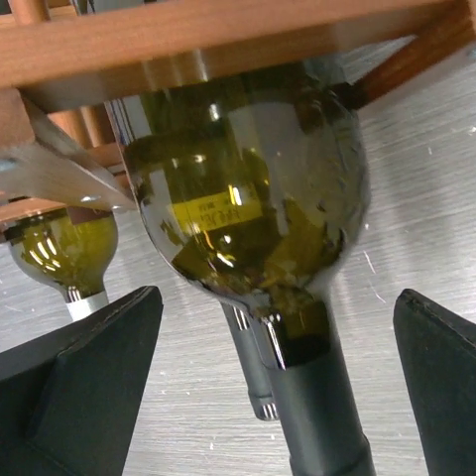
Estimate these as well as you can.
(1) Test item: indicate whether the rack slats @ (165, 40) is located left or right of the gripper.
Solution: Left.
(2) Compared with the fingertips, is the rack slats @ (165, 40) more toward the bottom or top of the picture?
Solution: Top.
